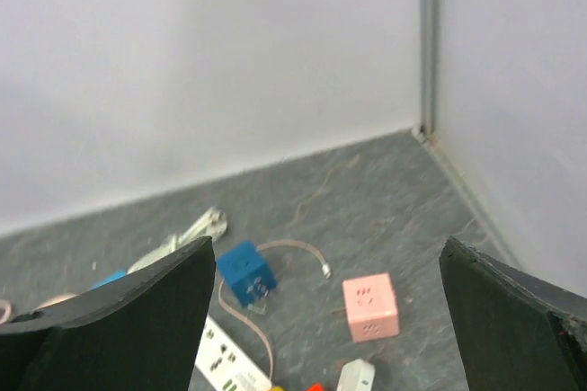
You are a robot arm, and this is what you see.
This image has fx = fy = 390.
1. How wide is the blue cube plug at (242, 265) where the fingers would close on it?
5.8 centimeters
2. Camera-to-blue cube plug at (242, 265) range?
53.8 centimeters
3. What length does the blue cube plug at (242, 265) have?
8.1 centimeters
